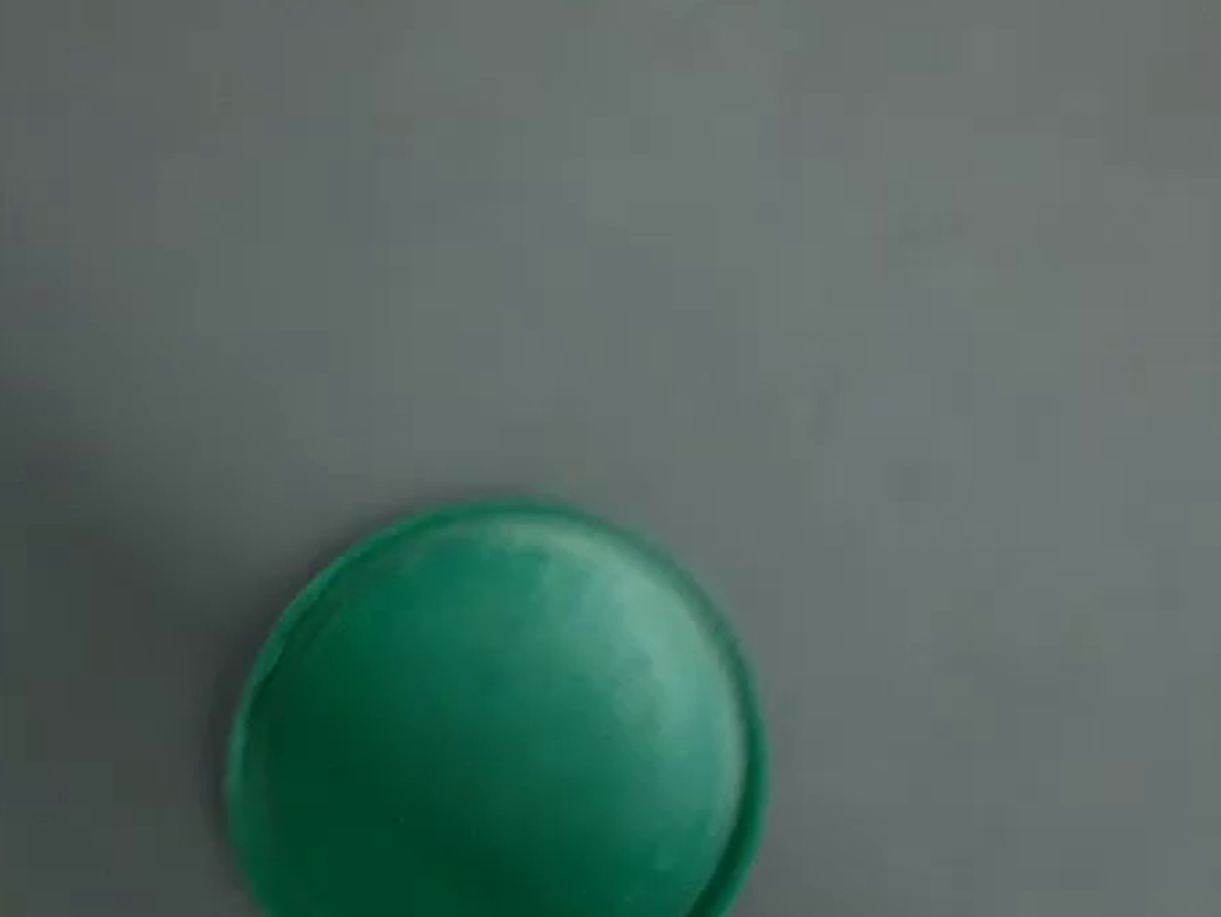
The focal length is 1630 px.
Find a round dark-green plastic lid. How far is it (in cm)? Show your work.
Position in the image: (496, 770)
Edges: (260, 661), (737, 878)
Size in pixels = sqrt((737 - 260)**2 + (878 - 661)**2) = 524 px
Real size ~ 8.7 cm
Distance from the camera = focal length * real size / size in pixels = 1630 * 8.7 / 524 = 27.1 cm
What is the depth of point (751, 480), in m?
0.278
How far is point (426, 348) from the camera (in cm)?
27.7
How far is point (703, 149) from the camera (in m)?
0.276
